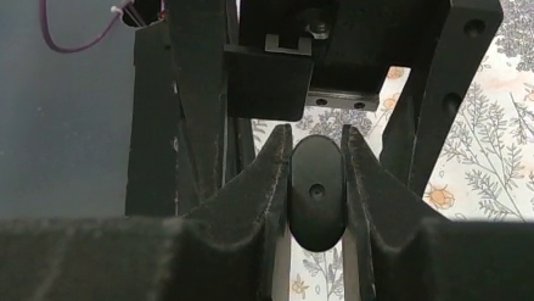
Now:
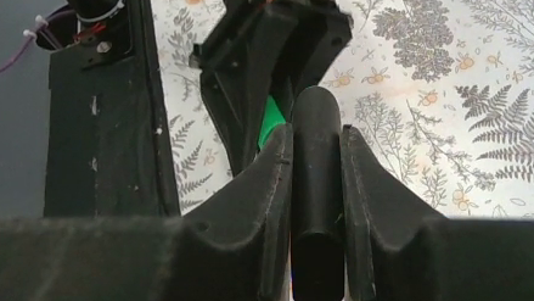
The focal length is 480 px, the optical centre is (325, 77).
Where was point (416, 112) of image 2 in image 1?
[522, 108]
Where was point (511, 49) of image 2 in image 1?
out of view
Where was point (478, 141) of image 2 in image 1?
out of view
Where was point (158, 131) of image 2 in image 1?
hidden
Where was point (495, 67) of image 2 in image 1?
out of view
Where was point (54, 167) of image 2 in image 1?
[137, 145]
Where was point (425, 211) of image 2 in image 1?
on the gripper
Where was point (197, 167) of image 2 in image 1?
hidden
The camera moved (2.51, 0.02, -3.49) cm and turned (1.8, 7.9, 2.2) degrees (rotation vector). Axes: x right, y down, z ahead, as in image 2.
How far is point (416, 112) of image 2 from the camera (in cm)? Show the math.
In image 1: (522, 108)
Lens distortion: small
Without the rotation = (522, 108) rotated by (-1.8, -7.9, -2.2) degrees = (450, 115)
Shift in x = 450 − 416 = 34 px
Pixels from centre = 450 − 325 = 125 px
Depth = (focal length × move right − pixels from centre × move ahead) / shift = (480 × 2.51 − 125 × (-3.49)) / 34 = (1204.8 − (-436.25)) / 34 = 1641.05 / 34 = 48.3 cm
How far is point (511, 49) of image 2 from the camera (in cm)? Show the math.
In image 1: out of view, so can't triangulate
Estimated depth ≈ 50.3 cm
